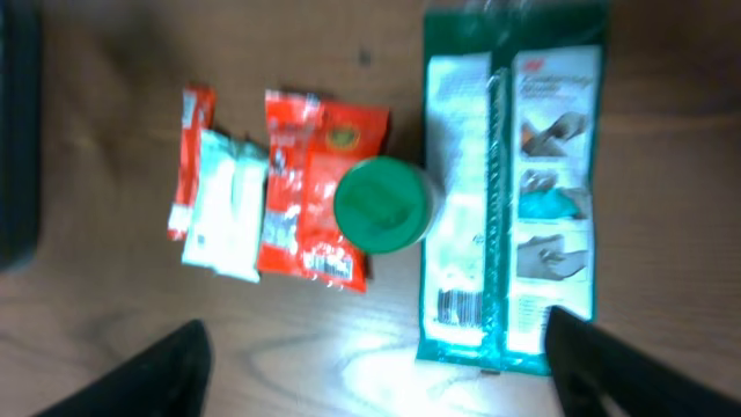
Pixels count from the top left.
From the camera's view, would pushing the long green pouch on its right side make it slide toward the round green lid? Yes.
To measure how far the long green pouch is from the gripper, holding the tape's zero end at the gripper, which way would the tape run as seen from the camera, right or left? Right.
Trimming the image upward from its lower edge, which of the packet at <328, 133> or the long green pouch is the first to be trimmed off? The packet.
